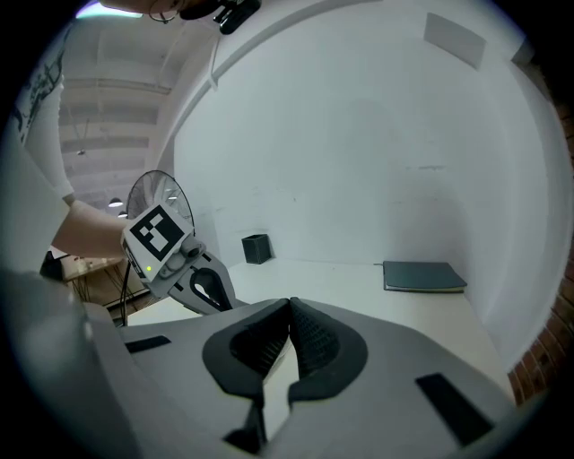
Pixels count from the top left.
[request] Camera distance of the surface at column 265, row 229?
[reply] 669 millimetres
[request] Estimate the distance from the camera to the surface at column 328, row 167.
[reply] 450 millimetres
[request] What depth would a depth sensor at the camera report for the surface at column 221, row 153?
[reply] 756 millimetres
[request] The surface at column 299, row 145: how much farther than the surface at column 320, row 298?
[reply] 164 millimetres
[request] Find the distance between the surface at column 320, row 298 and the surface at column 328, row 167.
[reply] 426 millimetres
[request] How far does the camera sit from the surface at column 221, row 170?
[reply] 781 millimetres
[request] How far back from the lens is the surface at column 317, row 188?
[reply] 490 millimetres
